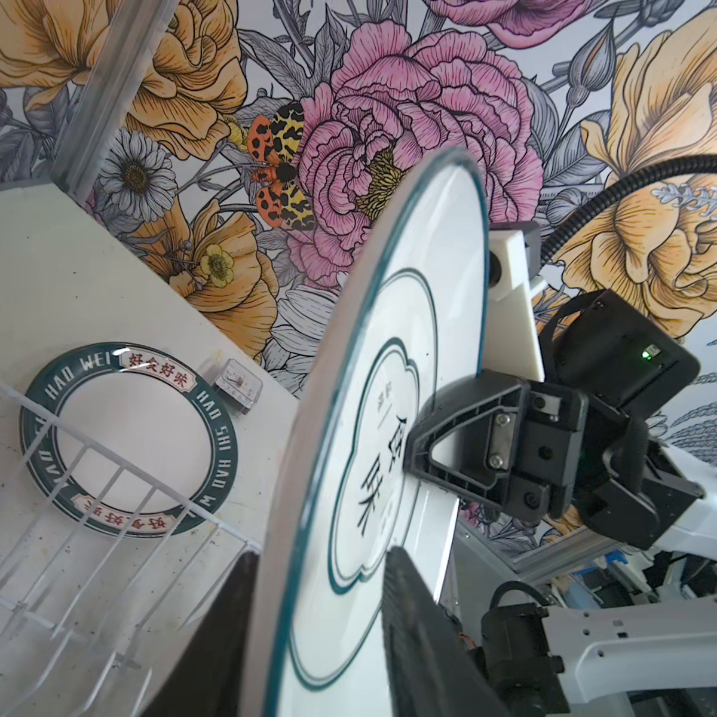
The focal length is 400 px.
Q: If the gripper heads right from where it is now, is it moving toward the plate at (121, 392)? Return JSON.
A: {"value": false}
Q: Is the gripper's fingertip position past the plate at (121, 392) after moving 10 centimetres forward? Return JSON.
A: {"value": false}
